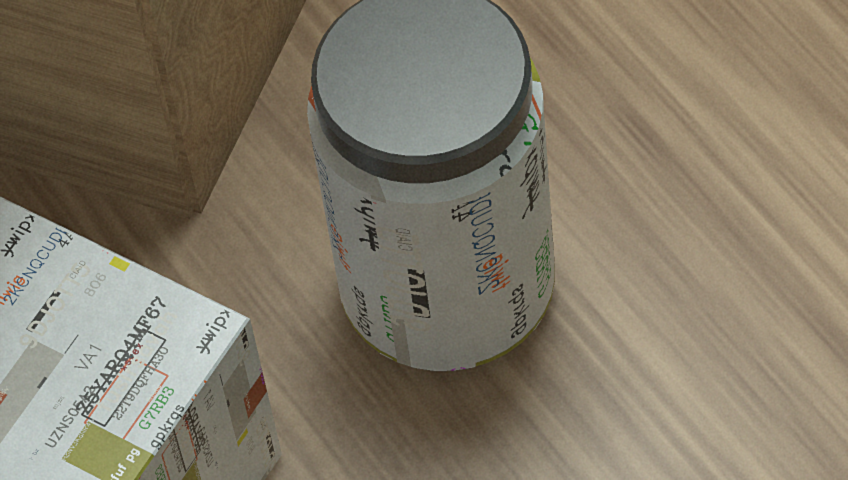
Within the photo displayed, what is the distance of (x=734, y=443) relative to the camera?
1.079 metres

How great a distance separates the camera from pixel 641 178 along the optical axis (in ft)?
3.730

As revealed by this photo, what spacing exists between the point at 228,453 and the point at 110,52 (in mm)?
140

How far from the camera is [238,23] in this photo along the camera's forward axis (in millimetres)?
1122

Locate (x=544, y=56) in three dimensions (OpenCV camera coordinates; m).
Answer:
(0.044, -0.067, 1.168)

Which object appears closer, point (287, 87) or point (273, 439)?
point (273, 439)

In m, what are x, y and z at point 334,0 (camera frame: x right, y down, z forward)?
(-0.033, -0.089, 1.187)

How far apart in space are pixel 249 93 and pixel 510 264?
5.96 inches

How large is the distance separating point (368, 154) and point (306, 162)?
160mm

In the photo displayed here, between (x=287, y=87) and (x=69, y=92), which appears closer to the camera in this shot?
(x=69, y=92)

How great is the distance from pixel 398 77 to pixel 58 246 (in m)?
0.124

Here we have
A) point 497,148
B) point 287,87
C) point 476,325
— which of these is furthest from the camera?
point 287,87

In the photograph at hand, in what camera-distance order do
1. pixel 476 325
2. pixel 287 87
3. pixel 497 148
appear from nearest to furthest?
pixel 497 148 < pixel 476 325 < pixel 287 87

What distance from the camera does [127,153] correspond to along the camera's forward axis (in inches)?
43.99

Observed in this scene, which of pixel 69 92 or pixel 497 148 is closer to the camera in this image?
pixel 497 148

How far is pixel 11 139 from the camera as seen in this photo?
114.2cm

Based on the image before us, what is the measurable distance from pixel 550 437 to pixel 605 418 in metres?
0.020

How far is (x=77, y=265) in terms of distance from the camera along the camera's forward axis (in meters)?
1.024

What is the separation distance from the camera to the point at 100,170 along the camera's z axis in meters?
1.136

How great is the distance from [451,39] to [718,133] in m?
0.167

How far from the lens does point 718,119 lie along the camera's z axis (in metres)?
1.148

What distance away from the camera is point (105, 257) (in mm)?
1024

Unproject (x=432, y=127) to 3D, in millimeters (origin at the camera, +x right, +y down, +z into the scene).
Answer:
(3, -35, 994)
